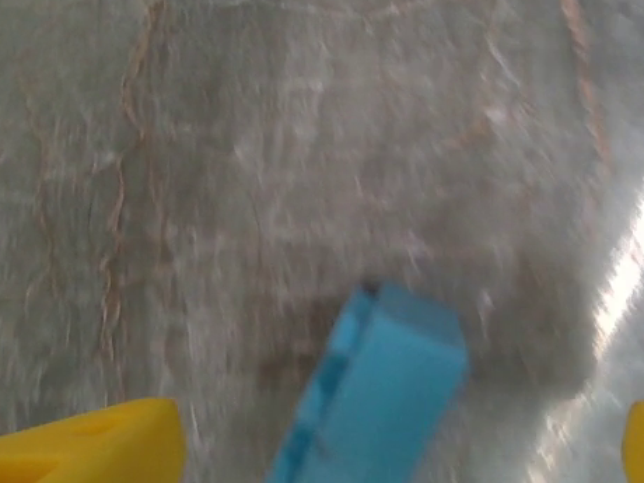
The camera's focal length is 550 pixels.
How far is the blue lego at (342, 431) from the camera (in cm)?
10.4
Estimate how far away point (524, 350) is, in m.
0.13
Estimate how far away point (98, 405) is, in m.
0.14
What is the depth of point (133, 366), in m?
0.14
